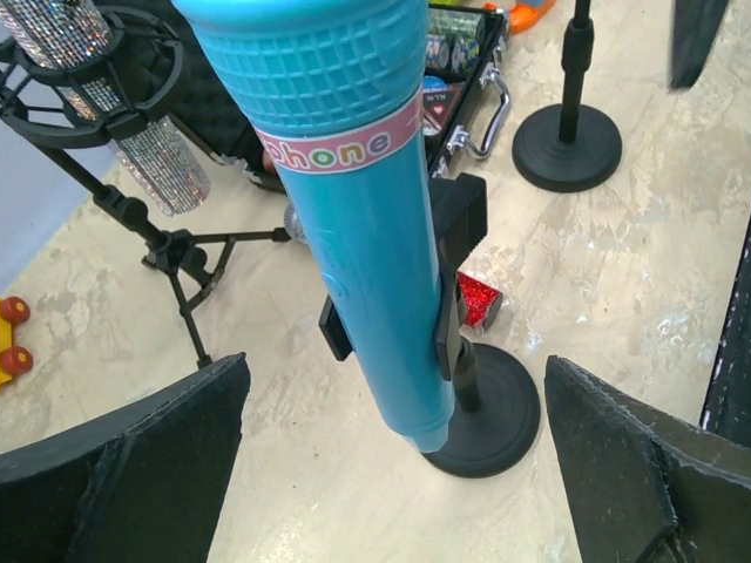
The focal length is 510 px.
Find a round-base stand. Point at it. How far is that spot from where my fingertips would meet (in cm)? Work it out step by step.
Where the fingertips would meet: pixel (395, 368), depth ≈ 14.8 cm
Round-base stand: pixel (493, 433), depth ≈ 39.8 cm
Forward = object depth - fingertip depth = 39.8 - 14.8 = 25.0 cm
Right of the fingertips ≈ 6.3 cm
Down from the fingertips ≈ 9.2 cm
Distance = sqrt(forward^2 + right^2 + down^2) = sqrt(25.0^2 + 6.3^2 + 9.2^2) = 27.4 cm
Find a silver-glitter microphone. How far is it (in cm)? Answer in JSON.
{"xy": [61, 32], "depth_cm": 22.8}
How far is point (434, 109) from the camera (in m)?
0.556
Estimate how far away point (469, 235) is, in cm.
19.3
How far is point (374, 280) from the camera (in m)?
0.128
